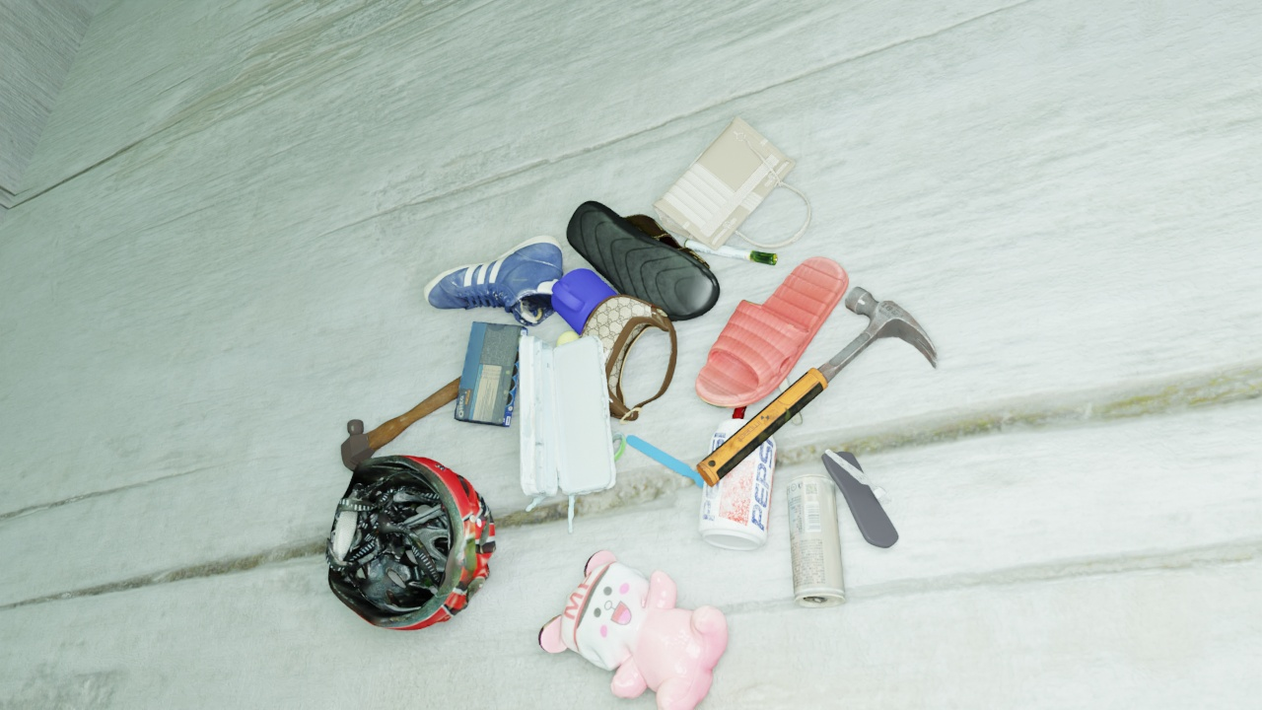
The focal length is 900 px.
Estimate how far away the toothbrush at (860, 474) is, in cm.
92.0
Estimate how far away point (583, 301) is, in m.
1.224
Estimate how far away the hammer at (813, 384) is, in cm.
101.9
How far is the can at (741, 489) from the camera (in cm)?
104.1
